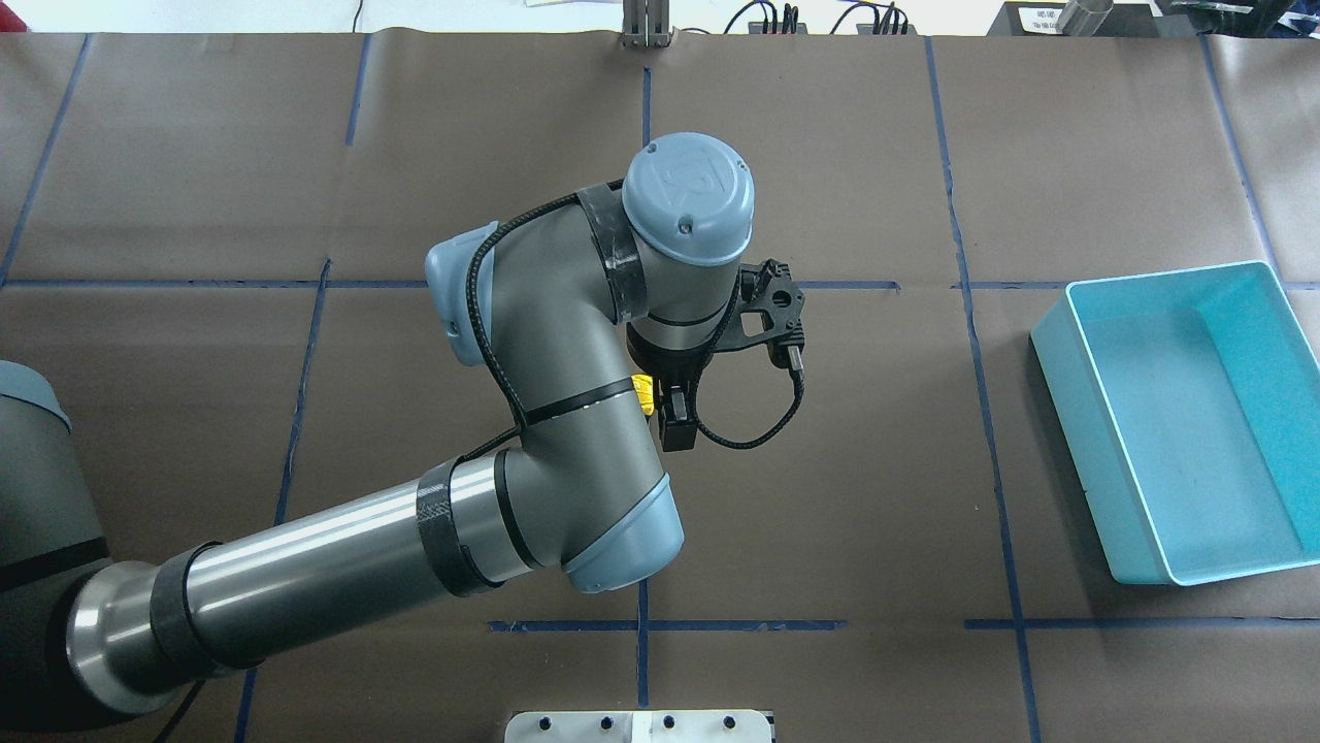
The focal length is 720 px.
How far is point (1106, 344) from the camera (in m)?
0.870
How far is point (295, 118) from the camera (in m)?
0.981
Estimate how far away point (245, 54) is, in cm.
102.5
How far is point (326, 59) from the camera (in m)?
1.023
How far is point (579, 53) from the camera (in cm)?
102.8
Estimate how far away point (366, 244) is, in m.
0.914
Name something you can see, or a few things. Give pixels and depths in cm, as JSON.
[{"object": "silver metal cylinder weight", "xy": [1081, 18], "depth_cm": 107.8}, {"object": "black power strip", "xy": [892, 24], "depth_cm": 112.6}, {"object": "white pedestal column base", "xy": [700, 725], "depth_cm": 70.9}, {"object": "aluminium frame post", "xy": [645, 23], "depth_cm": 98.9}]
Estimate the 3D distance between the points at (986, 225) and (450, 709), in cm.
85.1
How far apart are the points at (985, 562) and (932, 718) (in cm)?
17.2
